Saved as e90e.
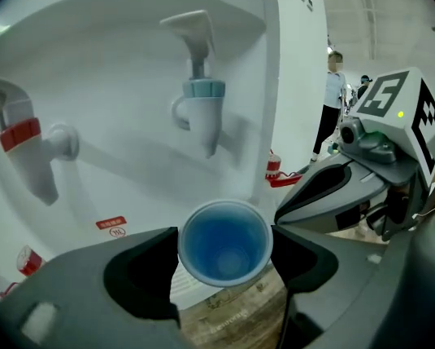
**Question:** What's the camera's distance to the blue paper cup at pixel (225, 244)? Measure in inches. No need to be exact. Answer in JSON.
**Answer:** {"result_in": 5}

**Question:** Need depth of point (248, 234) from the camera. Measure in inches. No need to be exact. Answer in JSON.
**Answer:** {"result_in": 4}

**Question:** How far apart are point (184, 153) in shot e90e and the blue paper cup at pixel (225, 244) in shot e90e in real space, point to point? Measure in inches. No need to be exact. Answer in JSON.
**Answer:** {"result_in": 4}

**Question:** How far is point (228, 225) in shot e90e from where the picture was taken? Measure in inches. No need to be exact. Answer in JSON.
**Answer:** {"result_in": 5}

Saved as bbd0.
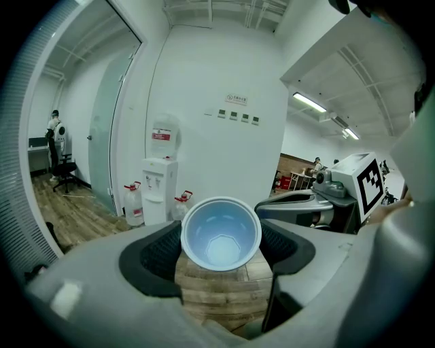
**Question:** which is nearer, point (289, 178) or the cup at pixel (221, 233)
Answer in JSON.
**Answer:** {"result": "cup at pixel (221, 233)"}

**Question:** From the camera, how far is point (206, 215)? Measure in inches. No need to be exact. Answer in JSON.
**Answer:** {"result_in": 5}

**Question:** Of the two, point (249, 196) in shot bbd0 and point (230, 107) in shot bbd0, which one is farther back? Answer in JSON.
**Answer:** {"result": "point (249, 196) in shot bbd0"}

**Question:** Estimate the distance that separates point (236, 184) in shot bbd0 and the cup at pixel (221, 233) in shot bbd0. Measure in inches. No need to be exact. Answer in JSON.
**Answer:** {"result_in": 45}

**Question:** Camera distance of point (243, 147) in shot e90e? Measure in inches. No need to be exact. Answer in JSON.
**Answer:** {"result_in": 6}

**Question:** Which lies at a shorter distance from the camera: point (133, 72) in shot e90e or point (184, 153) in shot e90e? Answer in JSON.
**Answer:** {"result": "point (133, 72) in shot e90e"}

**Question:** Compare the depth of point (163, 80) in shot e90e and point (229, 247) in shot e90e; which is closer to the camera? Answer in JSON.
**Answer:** {"result": "point (163, 80) in shot e90e"}

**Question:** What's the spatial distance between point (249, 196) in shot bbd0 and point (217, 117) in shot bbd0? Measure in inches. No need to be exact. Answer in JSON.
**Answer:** {"result_in": 41}

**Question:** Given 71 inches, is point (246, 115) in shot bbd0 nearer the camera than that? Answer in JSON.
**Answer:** {"result": true}

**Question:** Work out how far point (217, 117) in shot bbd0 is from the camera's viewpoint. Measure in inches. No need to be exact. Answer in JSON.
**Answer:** {"result_in": 42}

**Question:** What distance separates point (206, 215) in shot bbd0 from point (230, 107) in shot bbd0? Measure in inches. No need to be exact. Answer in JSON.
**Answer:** {"result_in": 49}

